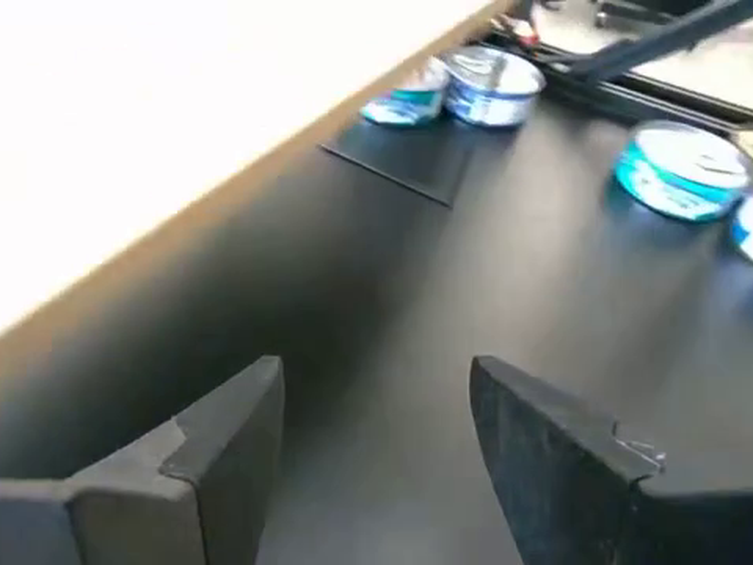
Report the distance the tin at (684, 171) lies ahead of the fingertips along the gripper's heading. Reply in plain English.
The approach-axis offset between the TCP and the tin at (684, 171) is 271 millimeters.
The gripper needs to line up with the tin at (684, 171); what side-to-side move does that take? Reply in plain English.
The lateral move that lines the hand up with the tin at (684, 171) is 241 millimeters right.
